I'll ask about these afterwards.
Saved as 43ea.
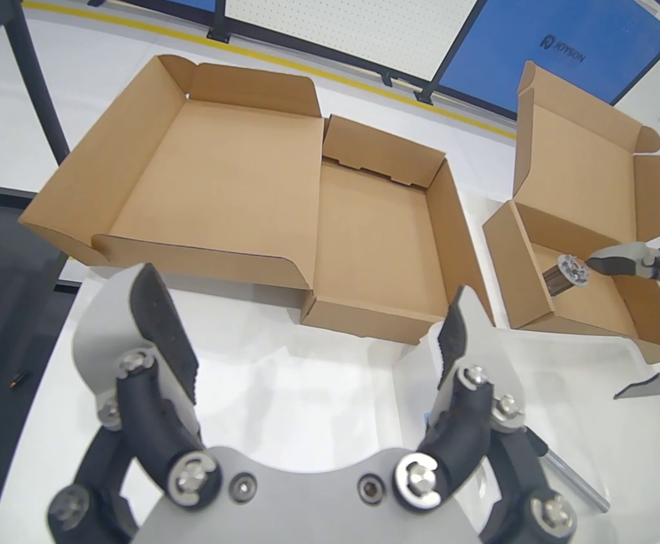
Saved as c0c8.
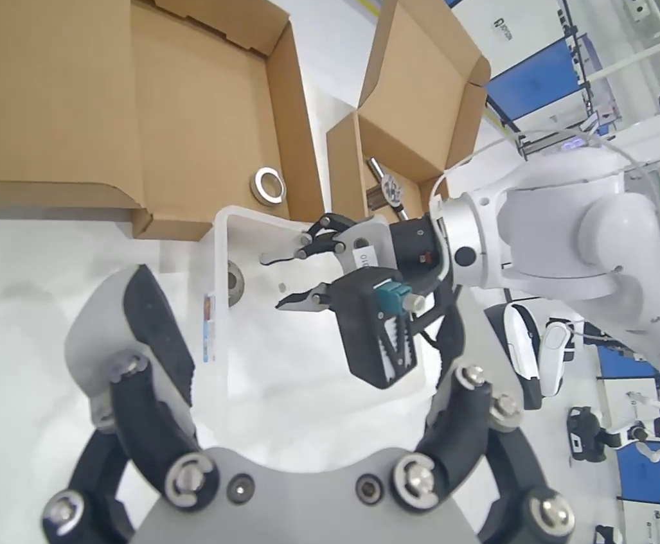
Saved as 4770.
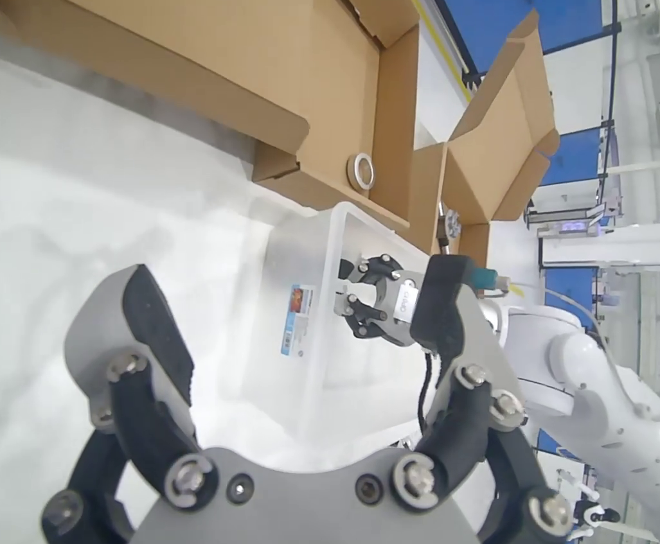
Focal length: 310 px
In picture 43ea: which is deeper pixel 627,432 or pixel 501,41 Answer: pixel 501,41
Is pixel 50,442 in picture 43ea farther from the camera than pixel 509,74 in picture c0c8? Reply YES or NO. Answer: NO
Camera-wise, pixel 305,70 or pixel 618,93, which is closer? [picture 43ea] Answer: pixel 305,70
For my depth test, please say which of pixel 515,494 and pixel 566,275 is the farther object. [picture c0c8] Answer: pixel 566,275
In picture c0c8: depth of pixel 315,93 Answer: approximately 0.54 m
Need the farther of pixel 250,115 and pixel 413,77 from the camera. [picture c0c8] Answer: pixel 413,77
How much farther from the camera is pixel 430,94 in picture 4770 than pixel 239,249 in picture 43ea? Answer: 1.95 m
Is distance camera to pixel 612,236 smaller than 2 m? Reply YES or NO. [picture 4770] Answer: NO
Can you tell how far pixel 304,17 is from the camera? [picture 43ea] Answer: approximately 1.82 m
